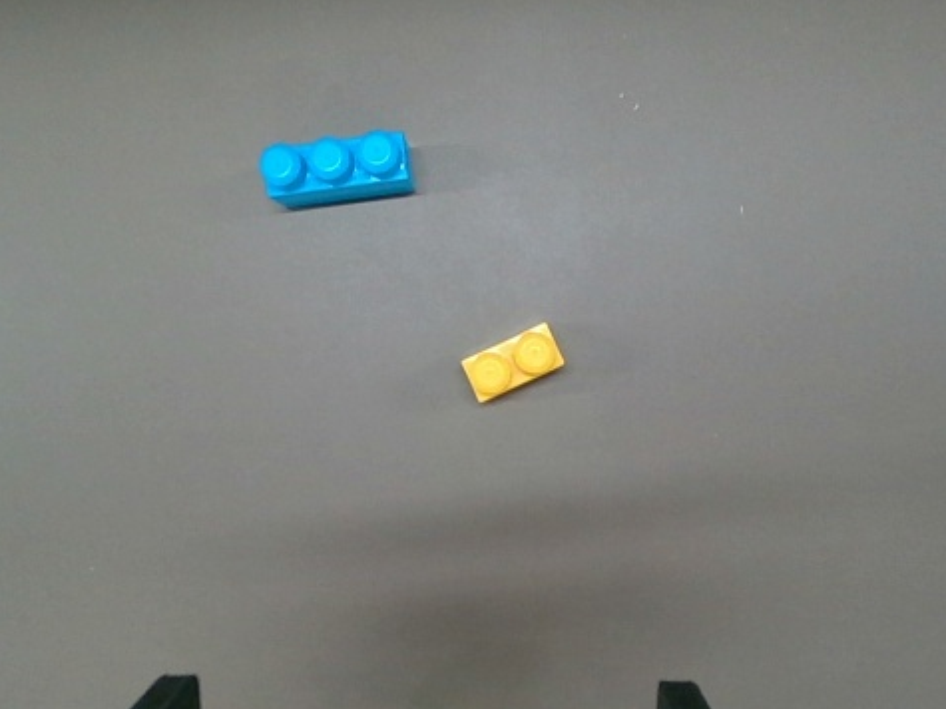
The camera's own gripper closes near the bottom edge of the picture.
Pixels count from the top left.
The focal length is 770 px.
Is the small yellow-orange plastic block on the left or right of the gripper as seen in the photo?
right
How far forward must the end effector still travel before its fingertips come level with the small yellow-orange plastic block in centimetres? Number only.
34.7
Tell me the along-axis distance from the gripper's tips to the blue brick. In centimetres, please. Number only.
34.9
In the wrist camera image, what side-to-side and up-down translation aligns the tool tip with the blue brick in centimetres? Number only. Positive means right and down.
[-6.7, -18.5]
